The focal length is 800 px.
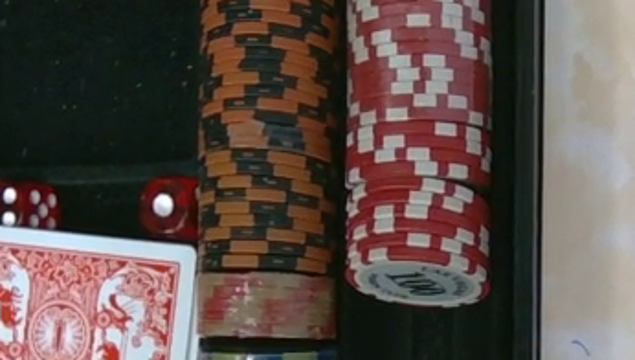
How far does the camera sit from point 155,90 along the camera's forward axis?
10.67 inches

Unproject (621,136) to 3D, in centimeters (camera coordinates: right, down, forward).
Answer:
(9.0, -1.3, 22.7)

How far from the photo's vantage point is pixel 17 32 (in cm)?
29.4

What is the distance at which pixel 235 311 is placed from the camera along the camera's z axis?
213 millimetres

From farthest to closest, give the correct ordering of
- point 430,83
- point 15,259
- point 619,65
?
point 15,259
point 619,65
point 430,83

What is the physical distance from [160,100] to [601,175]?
141mm

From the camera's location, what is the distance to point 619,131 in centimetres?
22.8

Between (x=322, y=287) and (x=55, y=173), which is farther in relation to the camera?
(x=55, y=173)

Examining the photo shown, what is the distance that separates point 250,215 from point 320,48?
0.049m

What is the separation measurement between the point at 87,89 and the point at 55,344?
0.084 m

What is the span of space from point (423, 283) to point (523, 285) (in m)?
0.027

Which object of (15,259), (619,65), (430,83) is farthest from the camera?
(15,259)

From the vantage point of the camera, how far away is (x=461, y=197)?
0.668 ft

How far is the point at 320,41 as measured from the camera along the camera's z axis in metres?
0.224

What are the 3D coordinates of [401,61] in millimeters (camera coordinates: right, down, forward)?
(22, -30, 207)

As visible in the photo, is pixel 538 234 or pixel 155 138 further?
pixel 155 138

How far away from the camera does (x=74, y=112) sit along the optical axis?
28.2cm

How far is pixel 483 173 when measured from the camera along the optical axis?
0.208m

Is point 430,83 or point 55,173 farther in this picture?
point 55,173

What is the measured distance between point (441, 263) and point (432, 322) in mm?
39

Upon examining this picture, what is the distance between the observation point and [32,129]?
0.288m

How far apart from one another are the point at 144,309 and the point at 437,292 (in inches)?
3.47

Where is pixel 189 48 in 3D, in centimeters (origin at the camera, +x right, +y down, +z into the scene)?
(-3.9, -4.1, 26.9)
